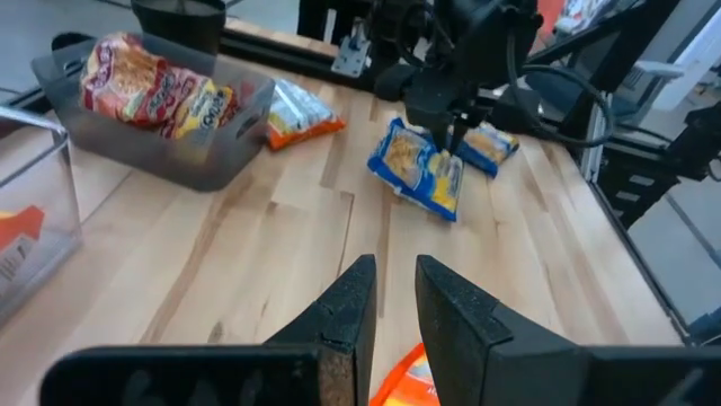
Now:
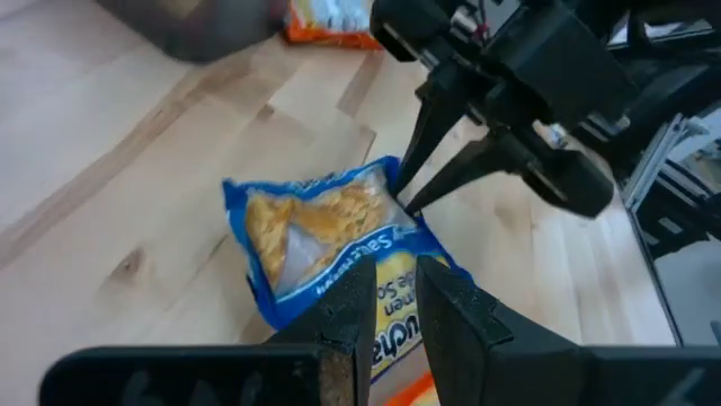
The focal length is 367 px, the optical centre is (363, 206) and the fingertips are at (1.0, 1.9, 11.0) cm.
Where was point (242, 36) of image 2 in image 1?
[241, 159]
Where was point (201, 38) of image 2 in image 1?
[217, 172]
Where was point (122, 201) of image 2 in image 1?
[200, 296]
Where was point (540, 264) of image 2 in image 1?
[508, 254]
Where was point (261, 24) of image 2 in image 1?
[252, 145]
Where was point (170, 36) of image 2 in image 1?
[197, 179]
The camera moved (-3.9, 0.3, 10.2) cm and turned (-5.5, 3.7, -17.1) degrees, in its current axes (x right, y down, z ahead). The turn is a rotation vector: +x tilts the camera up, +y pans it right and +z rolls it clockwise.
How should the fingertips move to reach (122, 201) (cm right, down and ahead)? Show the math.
In image 1: (200, 296)
Lens distortion: small
With the camera's turn undone = (200, 296) rotated by (5.5, -3.7, 17.1) degrees = (159, 206)
Shift in x = 159 - 122 = 37 px
Pixels from centre = 159 - 363 = -204 px
Depth = (focal length × move right - pixels from centre × move ahead) / shift = (367 × (-3.9) - (-204) × 10.2) / 37 = (-1431.3 - (-2080.8)) / 37 = 649.5 / 37 = 17.6 cm
Right of the camera = (x - centre x) × depth / focal length = (122 - 363) × 17.6 / 367 = -11.6 cm
Down from the camera = (y - centre y) × depth / focal length = (201 - 206) × 17.6 / 367 = -0.2 cm
Offset = (right, down, depth) - fingertips = (-11.6, -0.2, 17.6) - (1.0, 1.9, 11.0) = (-12.6, -2.1, 6.6) cm
Between the fingers? no
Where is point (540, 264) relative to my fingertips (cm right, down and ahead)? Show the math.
In image 1: (508, 254)
Lens distortion: small
With the camera's turn undone = (508, 254) rotated by (5.5, -3.7, 17.1) degrees = (465, 254)
Shift in x = 465 - 540 = -75 px
Pixels from centre = 465 - 363 = 102 px
Depth = (focal length × move right - pixels from centre × move ahead) / shift = (367 × (-3.9) - 102 × 10.2) / (-75) = (-1431.3 - 1040.4) / (-75) = -2471.7 / (-75) = 33.0 cm
Right of the camera = (x - centre x) × depth / focal length = (540 - 363) × 33.0 / 367 = 15.9 cm
Down from the camera = (y - centre y) × depth / focal length = (264 - 206) × 33.0 / 367 = 5.2 cm
Offset = (right, down, depth) - fingertips = (15.9, 5.2, 33.0) - (1.0, 1.9, 11.0) = (14.9, 3.3, 22.0) cm
Between the fingers? no
